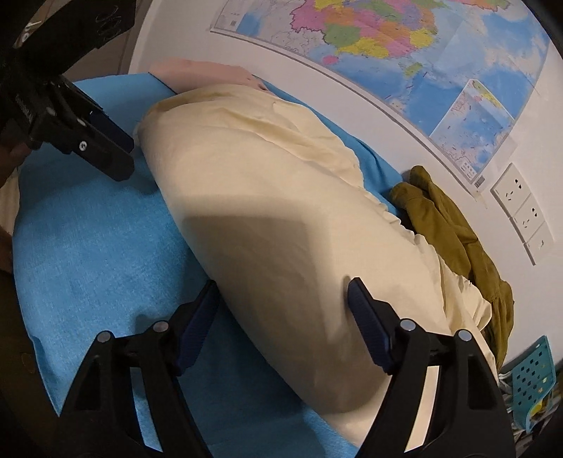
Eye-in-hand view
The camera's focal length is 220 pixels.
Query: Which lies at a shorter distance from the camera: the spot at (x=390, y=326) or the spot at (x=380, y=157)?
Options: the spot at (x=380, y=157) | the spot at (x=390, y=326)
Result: the spot at (x=390, y=326)
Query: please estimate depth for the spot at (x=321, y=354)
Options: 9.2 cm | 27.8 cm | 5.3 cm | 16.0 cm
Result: 9.2 cm
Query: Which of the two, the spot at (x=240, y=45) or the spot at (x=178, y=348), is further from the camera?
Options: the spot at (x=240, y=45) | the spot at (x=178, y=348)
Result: the spot at (x=240, y=45)
